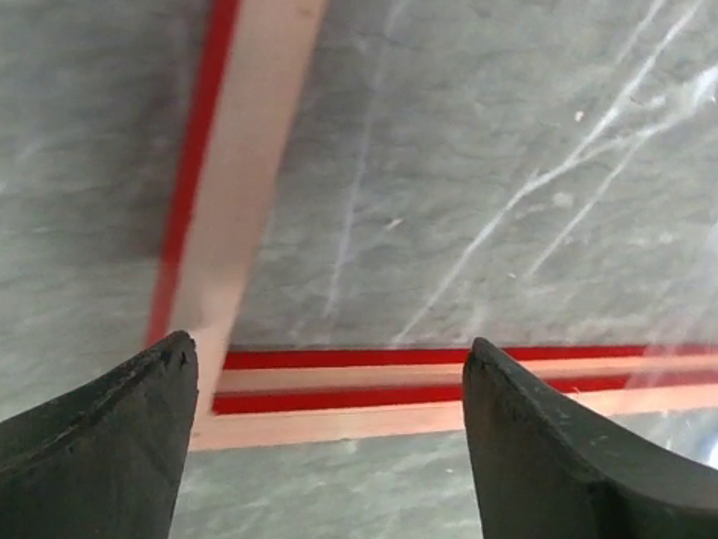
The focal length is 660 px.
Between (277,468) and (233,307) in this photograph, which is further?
(277,468)

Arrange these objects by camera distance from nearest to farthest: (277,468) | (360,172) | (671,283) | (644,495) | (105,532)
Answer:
(644,495), (105,532), (360,172), (277,468), (671,283)

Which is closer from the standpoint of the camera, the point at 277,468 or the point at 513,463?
the point at 513,463

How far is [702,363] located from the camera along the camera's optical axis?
1.011ft

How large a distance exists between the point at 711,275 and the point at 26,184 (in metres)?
0.254

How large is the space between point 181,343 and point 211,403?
2.30 inches

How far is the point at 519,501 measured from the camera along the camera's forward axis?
0.323 ft

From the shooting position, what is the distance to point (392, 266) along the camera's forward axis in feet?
0.652

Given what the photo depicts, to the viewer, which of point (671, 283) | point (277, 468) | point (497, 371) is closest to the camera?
point (497, 371)

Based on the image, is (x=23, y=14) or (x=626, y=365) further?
(x=626, y=365)

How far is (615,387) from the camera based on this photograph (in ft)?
0.922

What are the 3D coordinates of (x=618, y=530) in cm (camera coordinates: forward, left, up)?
(6.2, -2.5, -2.5)

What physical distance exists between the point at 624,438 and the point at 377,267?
11.4 cm

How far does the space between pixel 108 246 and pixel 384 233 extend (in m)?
0.075

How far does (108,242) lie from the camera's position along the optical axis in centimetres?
15.9

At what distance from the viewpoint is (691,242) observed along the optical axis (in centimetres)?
25.0

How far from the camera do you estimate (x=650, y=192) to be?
223 millimetres

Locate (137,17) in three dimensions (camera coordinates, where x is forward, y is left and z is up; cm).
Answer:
(13.1, 4.5, 5.1)

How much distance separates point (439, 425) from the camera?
0.819ft

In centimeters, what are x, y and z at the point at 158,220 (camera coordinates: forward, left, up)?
(16.0, 4.9, 1.2)

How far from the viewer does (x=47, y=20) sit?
125 mm

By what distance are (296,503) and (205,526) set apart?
1.41 inches

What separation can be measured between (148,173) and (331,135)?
0.045 m
